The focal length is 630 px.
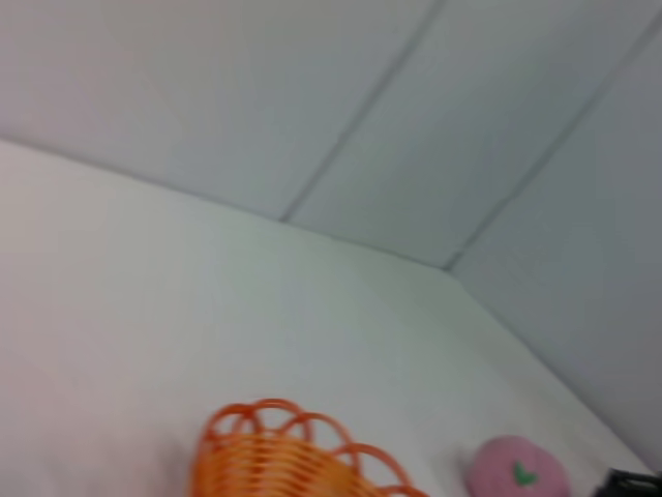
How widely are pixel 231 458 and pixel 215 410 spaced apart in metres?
0.068

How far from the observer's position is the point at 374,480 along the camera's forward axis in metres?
0.353

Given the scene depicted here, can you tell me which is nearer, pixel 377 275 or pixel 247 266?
pixel 247 266

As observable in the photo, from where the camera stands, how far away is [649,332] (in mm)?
777

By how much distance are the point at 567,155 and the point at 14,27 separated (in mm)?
685

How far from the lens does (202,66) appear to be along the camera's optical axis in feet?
1.469

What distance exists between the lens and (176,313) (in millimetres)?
359

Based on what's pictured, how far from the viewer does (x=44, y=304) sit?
0.964 feet

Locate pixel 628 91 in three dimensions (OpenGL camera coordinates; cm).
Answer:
(38.5, 20.3, -80.6)

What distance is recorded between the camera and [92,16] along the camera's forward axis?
0.385 metres

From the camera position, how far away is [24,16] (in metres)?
0.365

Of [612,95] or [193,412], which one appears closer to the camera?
[193,412]

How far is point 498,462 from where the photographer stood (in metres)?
0.404

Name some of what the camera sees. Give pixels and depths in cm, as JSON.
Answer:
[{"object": "peach", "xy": [517, 474], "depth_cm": 39.6}]

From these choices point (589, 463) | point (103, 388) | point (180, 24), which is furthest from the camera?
point (589, 463)

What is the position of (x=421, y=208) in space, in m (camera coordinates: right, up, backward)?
(0.116, 0.051, -0.751)

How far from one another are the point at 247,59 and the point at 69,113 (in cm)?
13.1

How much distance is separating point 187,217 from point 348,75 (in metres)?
0.183
